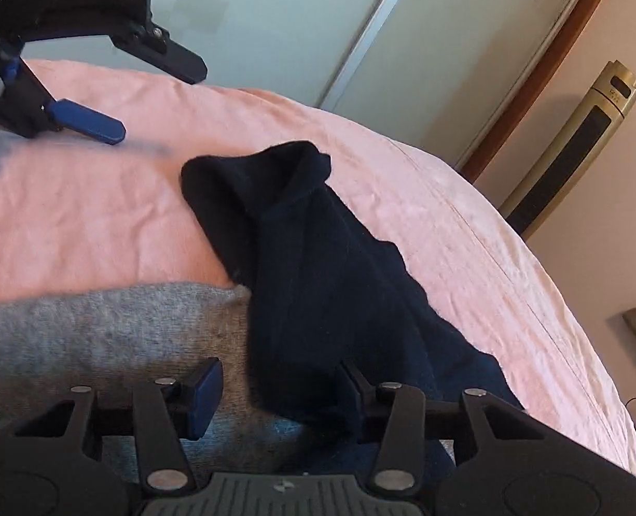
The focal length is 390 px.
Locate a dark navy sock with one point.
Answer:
(303, 268)

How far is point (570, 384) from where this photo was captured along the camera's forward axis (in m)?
0.33

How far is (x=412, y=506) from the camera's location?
1.94 inches

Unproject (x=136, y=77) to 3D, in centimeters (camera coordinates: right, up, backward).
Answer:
(-17.0, 17.7, -31.1)

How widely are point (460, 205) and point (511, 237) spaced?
0.12m

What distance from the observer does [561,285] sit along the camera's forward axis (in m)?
1.11

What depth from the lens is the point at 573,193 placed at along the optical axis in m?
1.05

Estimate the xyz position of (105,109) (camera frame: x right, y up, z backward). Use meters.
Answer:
(-0.162, 0.118, -0.250)

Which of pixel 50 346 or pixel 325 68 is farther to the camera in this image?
pixel 325 68

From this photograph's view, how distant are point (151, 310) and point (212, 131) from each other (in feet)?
0.66

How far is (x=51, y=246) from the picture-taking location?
0.496 feet

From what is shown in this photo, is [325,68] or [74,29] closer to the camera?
[74,29]

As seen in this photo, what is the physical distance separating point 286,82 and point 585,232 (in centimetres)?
101.9

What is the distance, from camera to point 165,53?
0.520 feet

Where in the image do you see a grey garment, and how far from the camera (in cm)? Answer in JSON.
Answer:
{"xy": [28, 345], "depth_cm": 11.3}

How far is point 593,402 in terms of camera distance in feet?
1.11

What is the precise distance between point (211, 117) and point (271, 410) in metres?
0.27

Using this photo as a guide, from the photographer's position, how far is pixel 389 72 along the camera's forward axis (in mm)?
847

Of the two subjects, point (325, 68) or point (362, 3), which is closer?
point (362, 3)
